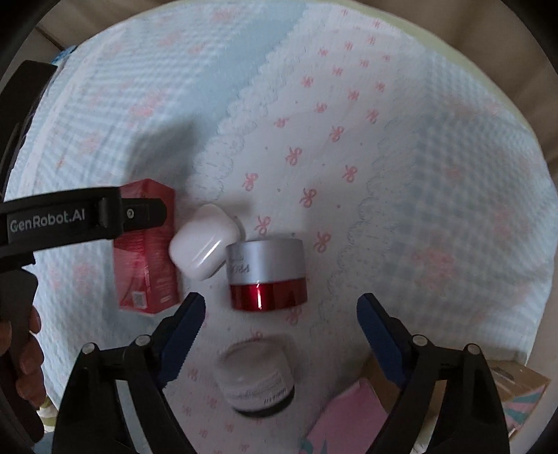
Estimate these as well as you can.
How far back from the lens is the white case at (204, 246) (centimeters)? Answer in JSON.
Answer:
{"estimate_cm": 15.0}
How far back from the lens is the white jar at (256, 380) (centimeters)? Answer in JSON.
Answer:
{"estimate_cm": 11.2}
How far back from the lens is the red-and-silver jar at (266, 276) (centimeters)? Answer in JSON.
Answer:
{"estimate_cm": 11.7}
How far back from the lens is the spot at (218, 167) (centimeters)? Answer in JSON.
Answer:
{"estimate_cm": 16.1}
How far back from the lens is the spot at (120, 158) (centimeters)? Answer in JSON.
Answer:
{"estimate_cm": 16.7}
